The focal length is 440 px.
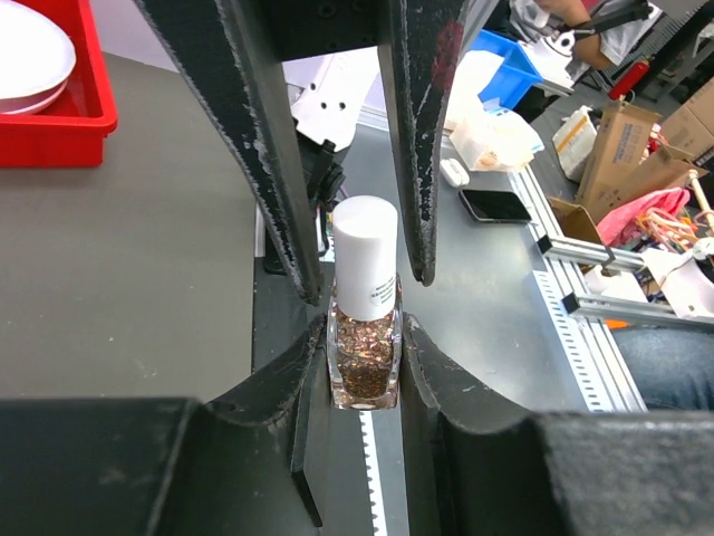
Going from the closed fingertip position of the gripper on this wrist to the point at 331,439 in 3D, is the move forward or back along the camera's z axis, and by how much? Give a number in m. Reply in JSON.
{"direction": "forward", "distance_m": 0.291}

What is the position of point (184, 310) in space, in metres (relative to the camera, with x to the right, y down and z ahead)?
(-0.188, 0.045, 0.459)

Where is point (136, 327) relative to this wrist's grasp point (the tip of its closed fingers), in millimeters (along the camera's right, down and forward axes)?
(-225, 39, 280)

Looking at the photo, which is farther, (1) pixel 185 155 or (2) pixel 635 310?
(2) pixel 635 310

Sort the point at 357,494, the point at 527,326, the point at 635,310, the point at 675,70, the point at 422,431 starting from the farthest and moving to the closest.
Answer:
the point at 675,70 > the point at 635,310 > the point at 527,326 > the point at 357,494 > the point at 422,431

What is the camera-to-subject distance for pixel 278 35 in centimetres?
12.8

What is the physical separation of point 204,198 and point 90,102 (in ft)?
0.563

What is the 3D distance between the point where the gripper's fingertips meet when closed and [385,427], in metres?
0.358

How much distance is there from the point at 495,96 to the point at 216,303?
2.692ft

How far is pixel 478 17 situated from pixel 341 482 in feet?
2.250

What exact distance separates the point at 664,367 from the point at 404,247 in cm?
49.3

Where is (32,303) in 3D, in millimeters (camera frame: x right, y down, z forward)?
(-308, 32, 403)

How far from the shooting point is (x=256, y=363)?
1.500 feet

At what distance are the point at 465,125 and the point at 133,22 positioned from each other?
1.925 ft

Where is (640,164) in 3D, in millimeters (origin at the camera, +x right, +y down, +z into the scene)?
(1573, -587, 2438)

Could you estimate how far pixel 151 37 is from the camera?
64.3 centimetres

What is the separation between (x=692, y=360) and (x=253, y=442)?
36.47 inches

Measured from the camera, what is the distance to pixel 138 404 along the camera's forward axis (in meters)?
0.034

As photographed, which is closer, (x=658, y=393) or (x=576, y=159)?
(x=658, y=393)

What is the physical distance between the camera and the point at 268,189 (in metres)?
0.101

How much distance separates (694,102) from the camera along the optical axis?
3.503 m

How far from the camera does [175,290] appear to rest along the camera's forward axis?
467mm

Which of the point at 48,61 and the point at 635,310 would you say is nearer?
the point at 48,61

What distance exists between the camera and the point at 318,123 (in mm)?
451

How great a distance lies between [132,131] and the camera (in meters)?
0.569

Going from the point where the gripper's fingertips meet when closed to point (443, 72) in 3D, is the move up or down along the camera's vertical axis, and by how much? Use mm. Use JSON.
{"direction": "up", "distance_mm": 60}

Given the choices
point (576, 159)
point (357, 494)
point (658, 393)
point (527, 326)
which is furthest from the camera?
point (576, 159)
